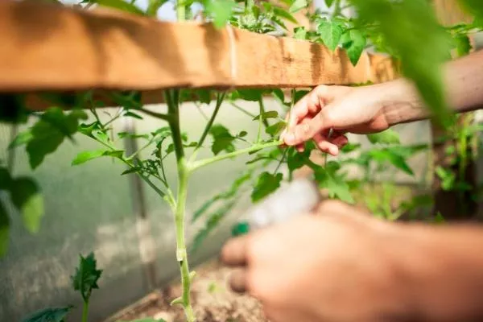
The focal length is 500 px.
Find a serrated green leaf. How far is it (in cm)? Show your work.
Pixel: (51, 133)
Opposite edges: (28, 158), (72, 111)
Size in pixels = sqrt((72 - 28)^2 + (158 - 111)^2) = 64 px
Physical size ≈ 7.5 cm
Depth = focal length * physical size / size in pixels = 500 * 7.5 / 64 = 58.6 cm
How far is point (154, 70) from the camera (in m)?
0.536
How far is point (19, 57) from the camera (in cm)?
46.1
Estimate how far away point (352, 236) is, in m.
0.497
